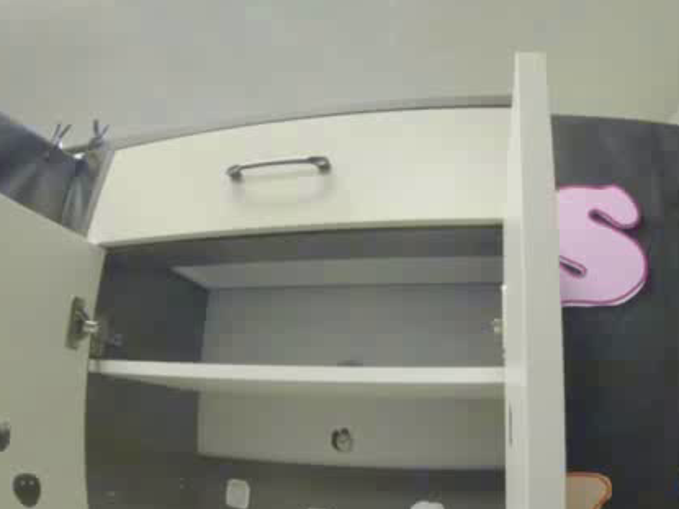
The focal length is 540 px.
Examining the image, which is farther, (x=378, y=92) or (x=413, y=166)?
(x=378, y=92)

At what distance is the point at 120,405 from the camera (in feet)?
1.986

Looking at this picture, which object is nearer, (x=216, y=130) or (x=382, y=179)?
(x=382, y=179)

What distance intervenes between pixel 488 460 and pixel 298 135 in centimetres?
54.1

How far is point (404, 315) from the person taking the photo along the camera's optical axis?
73.0 centimetres

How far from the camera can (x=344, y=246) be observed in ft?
1.806

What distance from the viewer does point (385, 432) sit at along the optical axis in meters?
0.701

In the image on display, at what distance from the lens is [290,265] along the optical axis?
68.5cm

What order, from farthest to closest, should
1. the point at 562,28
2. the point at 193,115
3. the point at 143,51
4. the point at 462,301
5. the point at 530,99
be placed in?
the point at 193,115 → the point at 143,51 → the point at 562,28 → the point at 462,301 → the point at 530,99

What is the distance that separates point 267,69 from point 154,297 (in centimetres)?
162.4

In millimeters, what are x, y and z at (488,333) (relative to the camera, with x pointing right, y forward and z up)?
(204, 692, -122)

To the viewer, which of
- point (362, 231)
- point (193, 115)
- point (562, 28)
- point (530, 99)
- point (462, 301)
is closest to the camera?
point (530, 99)

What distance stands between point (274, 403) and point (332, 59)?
1650mm

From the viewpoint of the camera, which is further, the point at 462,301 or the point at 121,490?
the point at 462,301

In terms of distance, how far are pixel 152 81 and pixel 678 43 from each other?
210.0 centimetres

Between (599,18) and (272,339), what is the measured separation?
1644 millimetres

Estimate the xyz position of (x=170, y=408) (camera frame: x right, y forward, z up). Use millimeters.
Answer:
(-257, 714, -235)

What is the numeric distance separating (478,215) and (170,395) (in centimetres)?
52.5

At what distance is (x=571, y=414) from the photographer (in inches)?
26.46

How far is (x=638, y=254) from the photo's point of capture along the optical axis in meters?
0.718

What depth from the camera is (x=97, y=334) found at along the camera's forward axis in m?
0.567

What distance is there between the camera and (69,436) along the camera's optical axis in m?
0.500

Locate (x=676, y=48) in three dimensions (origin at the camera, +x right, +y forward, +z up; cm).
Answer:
(115.7, 154.4, 94.7)
